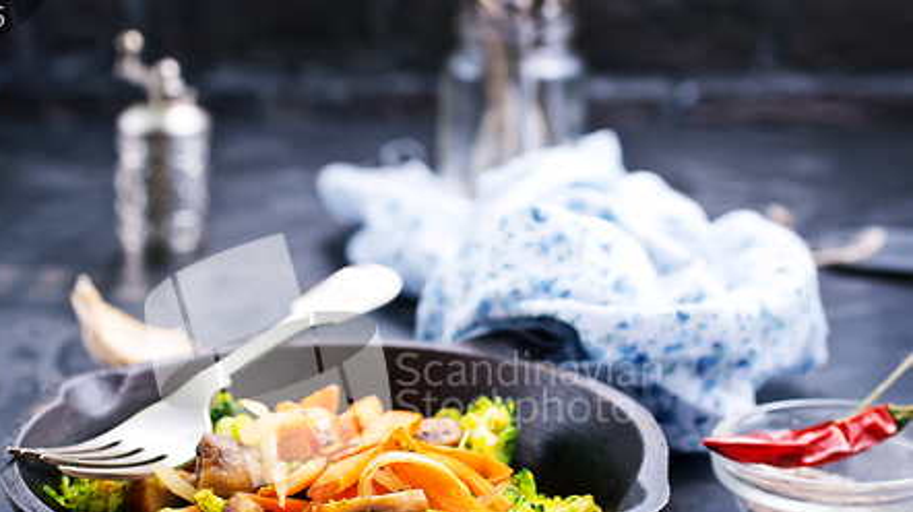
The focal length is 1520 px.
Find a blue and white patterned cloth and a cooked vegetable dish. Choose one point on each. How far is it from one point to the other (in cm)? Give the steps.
Blue and white patterned cloth: at (595, 275), depth ≈ 57.4 cm
Cooked vegetable dish: at (331, 490), depth ≈ 46.0 cm
Difference across the image ≈ 11.9 cm
Depth difference = 57.4 - 46.0 = 11.4 cm
Total distance = √(difference across the image² + depth difference²) = √(11.9² + 11.4²) = 16.5 cm
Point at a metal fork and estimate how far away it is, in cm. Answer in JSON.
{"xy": [191, 397], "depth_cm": 51.3}
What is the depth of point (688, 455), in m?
0.586
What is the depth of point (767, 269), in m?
0.591
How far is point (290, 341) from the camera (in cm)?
54.8
